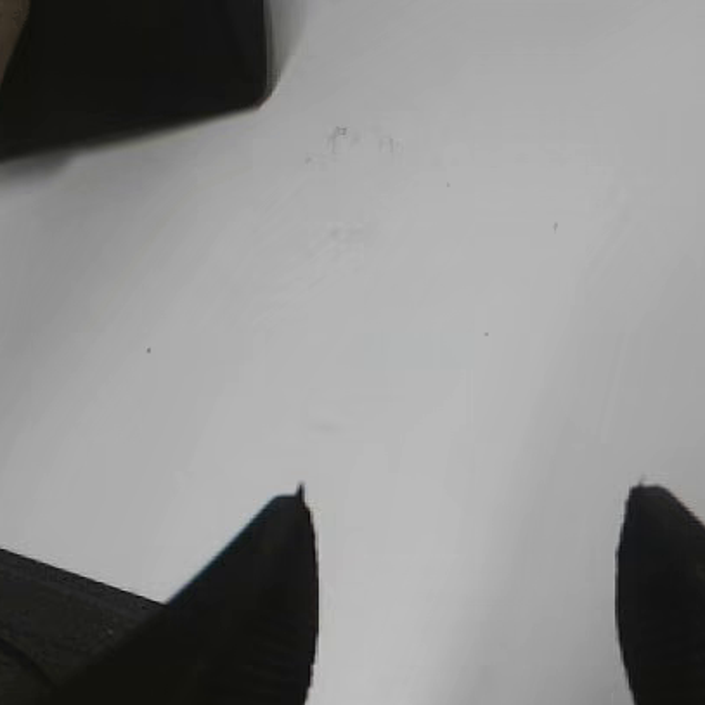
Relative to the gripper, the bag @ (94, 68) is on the left.
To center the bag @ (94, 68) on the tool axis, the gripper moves 165 millimeters left and 43 millimeters up.
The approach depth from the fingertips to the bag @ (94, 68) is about 320 millimeters.
